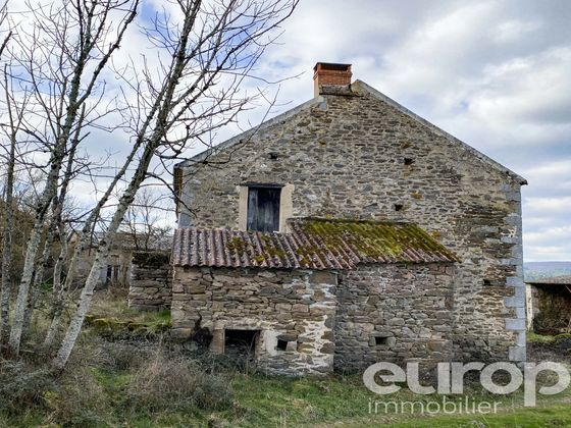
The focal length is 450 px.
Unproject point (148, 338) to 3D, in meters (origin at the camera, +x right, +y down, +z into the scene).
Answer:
(-2.46, 2.24, 7.91)

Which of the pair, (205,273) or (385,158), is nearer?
(205,273)

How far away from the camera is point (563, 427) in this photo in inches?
280

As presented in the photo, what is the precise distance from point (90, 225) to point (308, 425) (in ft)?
13.1

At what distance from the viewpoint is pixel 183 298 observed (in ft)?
25.7

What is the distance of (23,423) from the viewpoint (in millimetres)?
4495

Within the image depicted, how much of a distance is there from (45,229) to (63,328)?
7056 mm

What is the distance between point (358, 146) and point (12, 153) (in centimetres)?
787

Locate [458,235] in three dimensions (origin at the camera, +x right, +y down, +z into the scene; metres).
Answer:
(4.24, 0.54, 11.48)

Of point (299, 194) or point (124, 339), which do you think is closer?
point (124, 339)

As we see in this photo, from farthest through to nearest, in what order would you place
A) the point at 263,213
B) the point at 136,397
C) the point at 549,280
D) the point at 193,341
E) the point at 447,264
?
1. the point at 549,280
2. the point at 263,213
3. the point at 447,264
4. the point at 193,341
5. the point at 136,397

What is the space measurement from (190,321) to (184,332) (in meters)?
0.21

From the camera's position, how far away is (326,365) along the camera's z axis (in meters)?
8.01

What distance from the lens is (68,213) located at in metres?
8.74

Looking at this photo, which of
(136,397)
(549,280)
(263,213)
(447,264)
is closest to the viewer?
(136,397)

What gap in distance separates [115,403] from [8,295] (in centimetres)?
221

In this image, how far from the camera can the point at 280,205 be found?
10.9 meters

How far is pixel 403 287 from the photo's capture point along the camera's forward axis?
903 cm

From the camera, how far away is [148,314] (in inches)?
398

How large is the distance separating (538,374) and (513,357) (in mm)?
619

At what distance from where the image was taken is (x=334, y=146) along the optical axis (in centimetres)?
1128

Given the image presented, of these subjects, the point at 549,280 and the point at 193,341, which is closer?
the point at 193,341

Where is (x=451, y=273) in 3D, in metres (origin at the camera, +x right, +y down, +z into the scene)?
(3.27, 1.18, 9.22)
